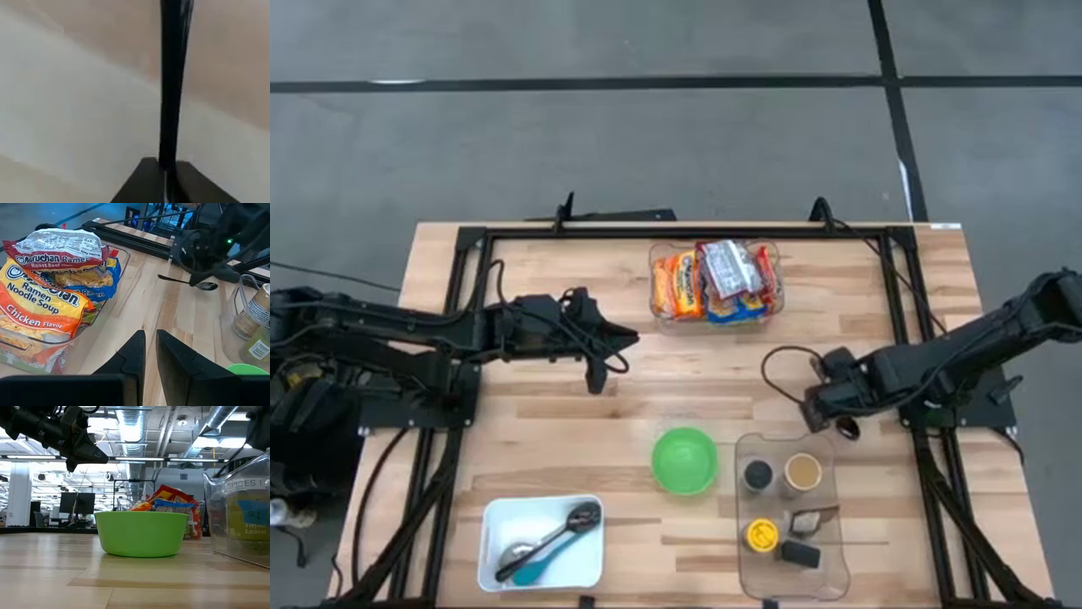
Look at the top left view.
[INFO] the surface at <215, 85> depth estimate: 0.13 metres
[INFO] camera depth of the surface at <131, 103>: 0.13 metres
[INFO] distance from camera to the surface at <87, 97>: 0.13 metres
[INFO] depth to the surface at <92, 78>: 0.13 metres
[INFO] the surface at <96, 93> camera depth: 0.13 metres
